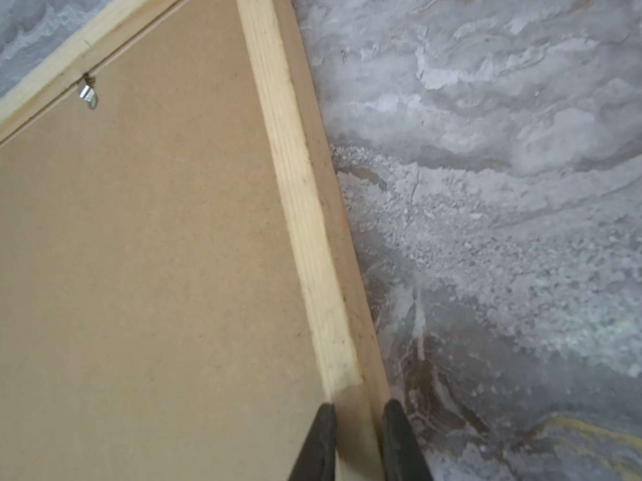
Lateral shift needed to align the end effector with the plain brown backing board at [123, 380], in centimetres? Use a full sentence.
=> With respect to the gripper tips, the lateral displacement of the plain brown backing board at [123, 380] is 10.7 cm to the left.
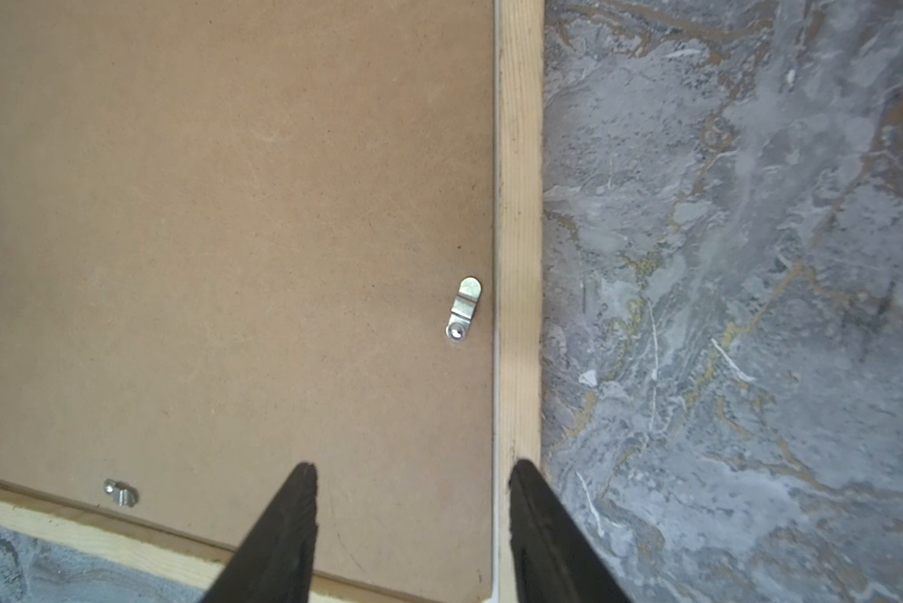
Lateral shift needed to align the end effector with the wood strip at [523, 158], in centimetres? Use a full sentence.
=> With respect to the gripper tips, the lateral displacement of the wood strip at [523, 158] is 4.2 cm to the right.
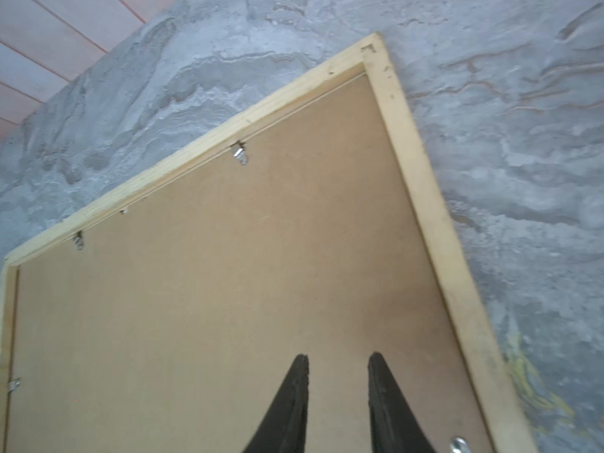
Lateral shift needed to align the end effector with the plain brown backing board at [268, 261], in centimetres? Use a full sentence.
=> With respect to the gripper tips, the lateral displacement of the plain brown backing board at [268, 261] is 4.4 cm to the left.
